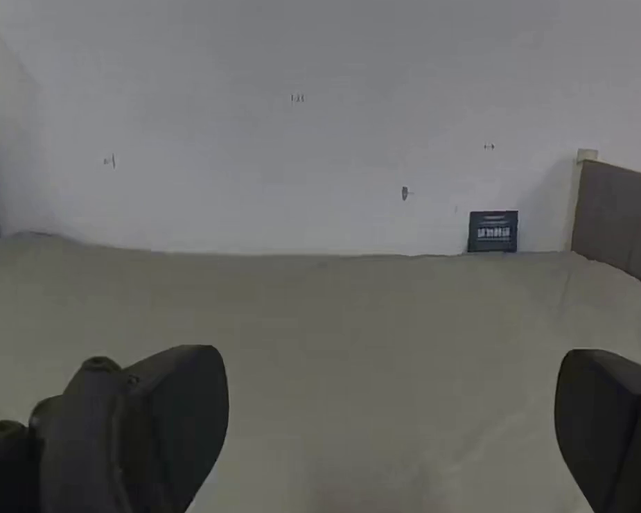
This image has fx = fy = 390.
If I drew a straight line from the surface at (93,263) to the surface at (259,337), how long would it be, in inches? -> Close to 25.4 in.
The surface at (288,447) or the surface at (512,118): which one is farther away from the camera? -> The surface at (512,118) is the farther one.
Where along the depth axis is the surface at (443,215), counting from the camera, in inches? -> 48.0 in.
